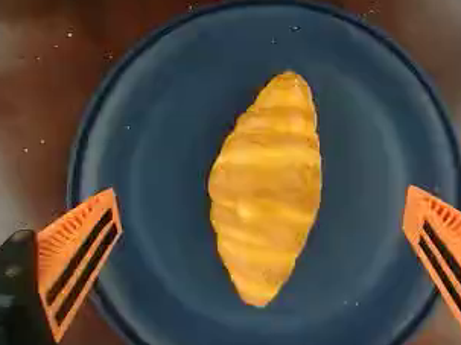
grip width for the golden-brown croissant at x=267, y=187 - 6.6cm
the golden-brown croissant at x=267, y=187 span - 12.9cm
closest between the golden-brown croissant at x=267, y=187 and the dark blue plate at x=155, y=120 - the golden-brown croissant
